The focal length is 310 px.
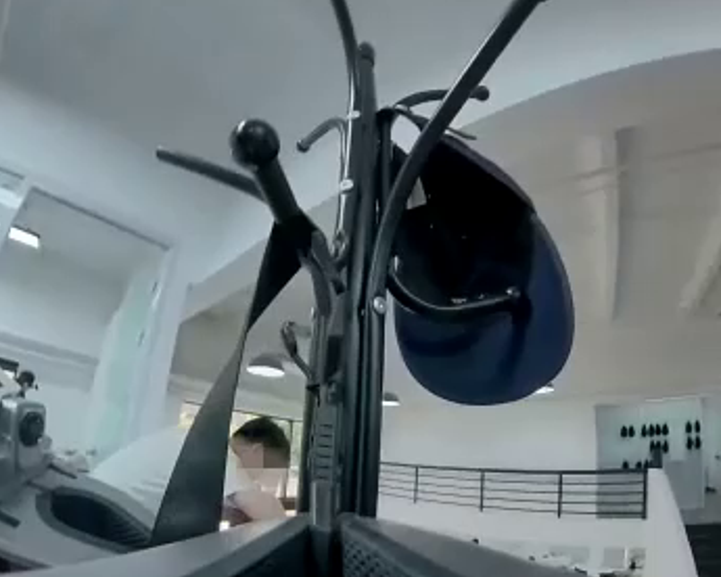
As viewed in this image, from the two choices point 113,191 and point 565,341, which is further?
point 113,191

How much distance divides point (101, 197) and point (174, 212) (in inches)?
18.12

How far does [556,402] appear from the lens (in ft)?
16.211

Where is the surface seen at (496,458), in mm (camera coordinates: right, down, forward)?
(2534, 2935, 4934)

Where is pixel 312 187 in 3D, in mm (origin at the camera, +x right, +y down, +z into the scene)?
(-200, -440, 1368)

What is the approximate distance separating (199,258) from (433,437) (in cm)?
543.8

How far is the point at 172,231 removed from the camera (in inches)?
71.70

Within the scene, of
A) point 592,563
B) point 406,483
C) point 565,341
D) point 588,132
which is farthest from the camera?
point 406,483

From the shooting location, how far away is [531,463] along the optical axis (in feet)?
15.216

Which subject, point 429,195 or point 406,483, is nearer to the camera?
point 429,195

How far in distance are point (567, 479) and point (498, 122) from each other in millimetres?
5853

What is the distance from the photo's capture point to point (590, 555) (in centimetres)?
340.7

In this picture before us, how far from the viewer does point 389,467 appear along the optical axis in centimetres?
572.0

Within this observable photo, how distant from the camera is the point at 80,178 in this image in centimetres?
145.5

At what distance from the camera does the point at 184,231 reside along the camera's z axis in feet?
6.183

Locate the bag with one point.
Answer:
(207, 463)

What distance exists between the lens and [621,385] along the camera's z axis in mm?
4290

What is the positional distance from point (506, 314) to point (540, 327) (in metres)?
0.031

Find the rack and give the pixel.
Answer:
(360, 153)
